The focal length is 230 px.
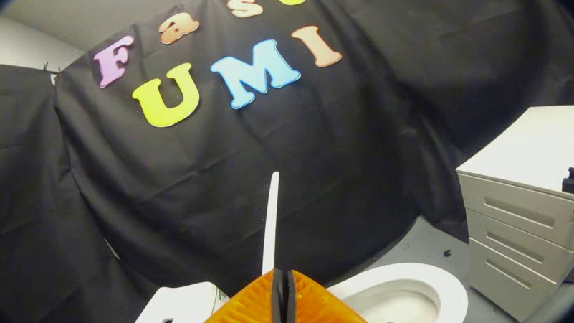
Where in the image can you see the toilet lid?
[270,221]

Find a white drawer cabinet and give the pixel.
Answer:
[532, 221]

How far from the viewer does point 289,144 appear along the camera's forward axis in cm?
105.7

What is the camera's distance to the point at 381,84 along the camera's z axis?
1.13 m

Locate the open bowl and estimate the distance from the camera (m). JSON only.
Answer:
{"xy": [400, 310], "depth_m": 0.393}

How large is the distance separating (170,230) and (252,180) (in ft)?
1.52

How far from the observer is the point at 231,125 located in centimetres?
100.6

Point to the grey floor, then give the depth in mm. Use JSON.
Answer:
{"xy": [432, 240], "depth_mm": 1065}

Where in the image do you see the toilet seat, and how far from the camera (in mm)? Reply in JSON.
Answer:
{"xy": [446, 293], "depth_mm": 306}

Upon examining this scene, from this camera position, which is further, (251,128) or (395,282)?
(251,128)

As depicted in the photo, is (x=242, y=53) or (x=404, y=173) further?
(x=404, y=173)

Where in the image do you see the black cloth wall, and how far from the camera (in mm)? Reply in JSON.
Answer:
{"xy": [173, 193], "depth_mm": 931}

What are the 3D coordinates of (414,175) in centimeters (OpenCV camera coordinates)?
(73.0, 8.4, 120.4)

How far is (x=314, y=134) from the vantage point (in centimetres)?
108.6

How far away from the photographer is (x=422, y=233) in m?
1.16

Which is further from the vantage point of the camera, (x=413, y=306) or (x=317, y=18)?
(x=317, y=18)

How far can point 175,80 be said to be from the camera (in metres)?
0.96

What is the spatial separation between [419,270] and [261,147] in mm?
819

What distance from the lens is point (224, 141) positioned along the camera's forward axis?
99.6 centimetres

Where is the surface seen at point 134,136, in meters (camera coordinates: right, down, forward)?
(-0.687, -0.141, 0.898)

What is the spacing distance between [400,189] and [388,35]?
0.96 metres

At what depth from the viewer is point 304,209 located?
41.79 inches

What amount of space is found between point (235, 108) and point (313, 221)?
0.70 m
